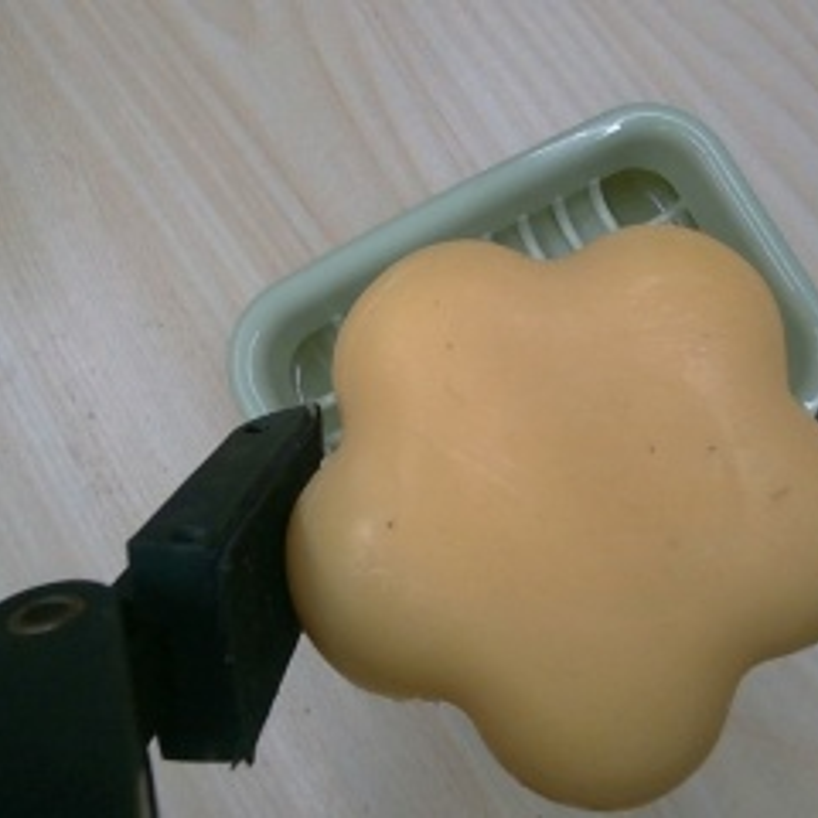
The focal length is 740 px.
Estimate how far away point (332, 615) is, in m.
0.07
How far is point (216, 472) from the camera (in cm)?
7.9
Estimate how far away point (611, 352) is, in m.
0.08
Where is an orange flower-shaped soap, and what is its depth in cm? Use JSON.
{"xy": [584, 523], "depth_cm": 7.1}
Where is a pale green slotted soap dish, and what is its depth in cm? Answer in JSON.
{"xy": [639, 168], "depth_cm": 17.9}
